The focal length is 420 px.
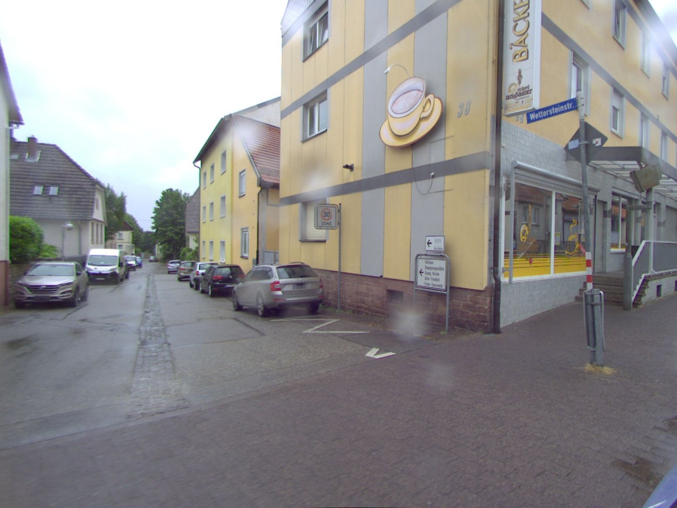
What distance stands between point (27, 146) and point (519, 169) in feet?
130

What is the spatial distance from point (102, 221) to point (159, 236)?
41159 millimetres

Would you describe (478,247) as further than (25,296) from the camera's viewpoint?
No

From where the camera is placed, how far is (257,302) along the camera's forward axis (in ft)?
40.3

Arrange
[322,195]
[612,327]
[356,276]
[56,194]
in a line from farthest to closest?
[56,194] > [322,195] > [356,276] > [612,327]

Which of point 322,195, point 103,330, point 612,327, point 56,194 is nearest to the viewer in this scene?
point 612,327

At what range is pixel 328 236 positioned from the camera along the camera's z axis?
13.1m

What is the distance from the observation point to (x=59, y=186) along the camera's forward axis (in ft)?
112

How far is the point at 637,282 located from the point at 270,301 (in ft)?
29.6

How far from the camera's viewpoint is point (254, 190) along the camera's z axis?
20.5 m

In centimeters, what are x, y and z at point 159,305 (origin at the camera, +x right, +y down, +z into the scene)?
(-704, 196, 1692)

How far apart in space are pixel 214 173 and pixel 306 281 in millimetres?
22212

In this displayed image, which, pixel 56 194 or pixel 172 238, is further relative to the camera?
pixel 172 238

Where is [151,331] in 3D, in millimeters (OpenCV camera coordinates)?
(-4535, 1799, 10453)

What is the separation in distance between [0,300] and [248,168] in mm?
11281

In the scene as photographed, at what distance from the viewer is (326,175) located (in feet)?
43.3

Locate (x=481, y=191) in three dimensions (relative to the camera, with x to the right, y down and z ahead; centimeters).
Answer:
(267, -111, 769)

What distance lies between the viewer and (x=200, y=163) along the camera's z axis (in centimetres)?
3868

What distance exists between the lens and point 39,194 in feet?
109

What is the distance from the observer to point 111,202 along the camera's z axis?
4287 cm

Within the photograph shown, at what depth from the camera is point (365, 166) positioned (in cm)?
1118

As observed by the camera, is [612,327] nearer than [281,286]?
Yes

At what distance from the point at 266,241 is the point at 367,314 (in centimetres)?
968
